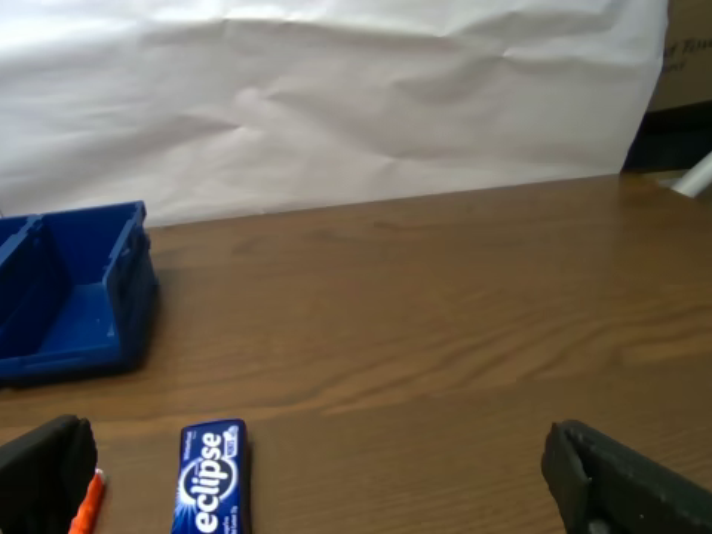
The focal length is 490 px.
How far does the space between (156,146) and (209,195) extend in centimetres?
8.3

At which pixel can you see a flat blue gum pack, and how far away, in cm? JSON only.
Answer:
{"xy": [208, 482], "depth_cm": 25.4}

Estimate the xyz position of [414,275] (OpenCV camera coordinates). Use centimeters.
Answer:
(5.6, 0.8, 47.6)

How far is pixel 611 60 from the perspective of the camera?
0.603m

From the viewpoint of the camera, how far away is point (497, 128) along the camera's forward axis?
61.9 centimetres

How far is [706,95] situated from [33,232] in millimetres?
916

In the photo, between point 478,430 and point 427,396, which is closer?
point 478,430

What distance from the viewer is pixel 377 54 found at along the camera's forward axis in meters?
0.542

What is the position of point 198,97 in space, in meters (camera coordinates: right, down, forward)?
(-0.174, -0.187, 0.523)

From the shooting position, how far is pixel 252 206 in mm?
605

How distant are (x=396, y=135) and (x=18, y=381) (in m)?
0.463

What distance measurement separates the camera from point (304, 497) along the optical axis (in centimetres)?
27.1

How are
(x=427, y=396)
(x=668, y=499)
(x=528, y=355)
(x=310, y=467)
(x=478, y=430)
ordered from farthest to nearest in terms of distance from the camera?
(x=528, y=355) > (x=427, y=396) > (x=478, y=430) > (x=310, y=467) > (x=668, y=499)

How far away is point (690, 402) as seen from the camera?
328 mm

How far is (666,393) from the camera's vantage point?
33.5 cm

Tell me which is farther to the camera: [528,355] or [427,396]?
[528,355]

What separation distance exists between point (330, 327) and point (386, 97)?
0.301 metres

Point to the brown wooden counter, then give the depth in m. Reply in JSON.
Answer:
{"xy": [475, 341], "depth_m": 0.386}

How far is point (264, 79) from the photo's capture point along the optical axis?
0.530 metres
